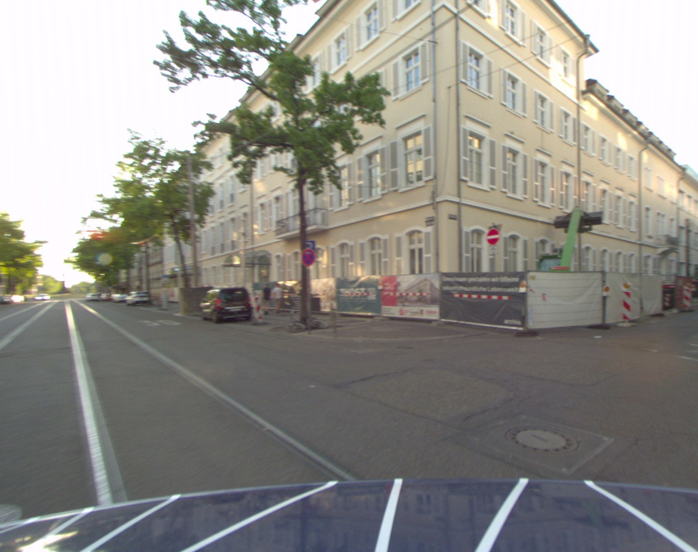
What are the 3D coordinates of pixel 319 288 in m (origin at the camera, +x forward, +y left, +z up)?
(20.67, 1.47, -0.70)

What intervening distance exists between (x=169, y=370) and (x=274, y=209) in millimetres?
19874

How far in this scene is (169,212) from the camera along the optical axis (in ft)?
93.0

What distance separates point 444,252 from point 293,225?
1320cm

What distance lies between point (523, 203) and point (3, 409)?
18273 mm

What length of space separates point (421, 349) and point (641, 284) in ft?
33.5

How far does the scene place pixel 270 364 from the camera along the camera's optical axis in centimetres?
852

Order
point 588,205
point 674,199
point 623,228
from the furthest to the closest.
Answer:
1. point 674,199
2. point 623,228
3. point 588,205

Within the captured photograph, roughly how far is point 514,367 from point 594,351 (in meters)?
3.01

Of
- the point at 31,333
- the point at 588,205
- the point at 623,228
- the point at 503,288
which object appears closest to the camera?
the point at 503,288

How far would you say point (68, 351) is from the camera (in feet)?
38.8

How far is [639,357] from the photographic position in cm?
725

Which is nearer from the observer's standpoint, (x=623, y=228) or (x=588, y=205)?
(x=588, y=205)

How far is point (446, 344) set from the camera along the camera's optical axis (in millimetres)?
10386

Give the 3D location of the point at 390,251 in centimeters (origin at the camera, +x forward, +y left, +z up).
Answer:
(1679, -201, 112)

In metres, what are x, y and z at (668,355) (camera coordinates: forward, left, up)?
(7.29, -7.14, -1.76)

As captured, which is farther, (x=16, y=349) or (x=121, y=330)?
(x=121, y=330)

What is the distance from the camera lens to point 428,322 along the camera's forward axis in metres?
14.7

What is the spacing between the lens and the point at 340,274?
2044 centimetres

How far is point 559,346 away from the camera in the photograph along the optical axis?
9.02 metres

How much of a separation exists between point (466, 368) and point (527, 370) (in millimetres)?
1175

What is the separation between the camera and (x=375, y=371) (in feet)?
23.8
